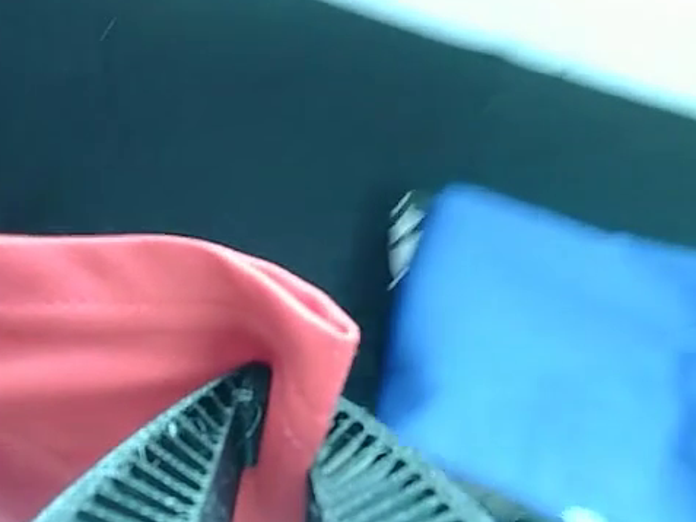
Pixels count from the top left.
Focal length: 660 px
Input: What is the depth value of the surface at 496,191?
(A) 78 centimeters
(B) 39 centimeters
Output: (B)
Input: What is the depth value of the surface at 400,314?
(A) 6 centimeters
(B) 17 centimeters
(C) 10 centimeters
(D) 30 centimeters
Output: (D)
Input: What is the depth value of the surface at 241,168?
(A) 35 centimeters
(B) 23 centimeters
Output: (A)
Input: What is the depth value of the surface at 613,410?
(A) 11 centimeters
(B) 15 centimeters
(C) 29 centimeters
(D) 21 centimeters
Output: (C)
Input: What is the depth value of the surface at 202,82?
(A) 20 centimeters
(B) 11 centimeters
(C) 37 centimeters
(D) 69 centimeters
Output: (C)
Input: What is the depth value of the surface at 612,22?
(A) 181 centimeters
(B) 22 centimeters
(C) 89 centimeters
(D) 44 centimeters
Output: (D)
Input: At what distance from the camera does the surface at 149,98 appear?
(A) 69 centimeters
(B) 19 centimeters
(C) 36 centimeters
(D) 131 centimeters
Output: (C)
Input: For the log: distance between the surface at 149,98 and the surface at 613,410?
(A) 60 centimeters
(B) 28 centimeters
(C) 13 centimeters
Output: (B)
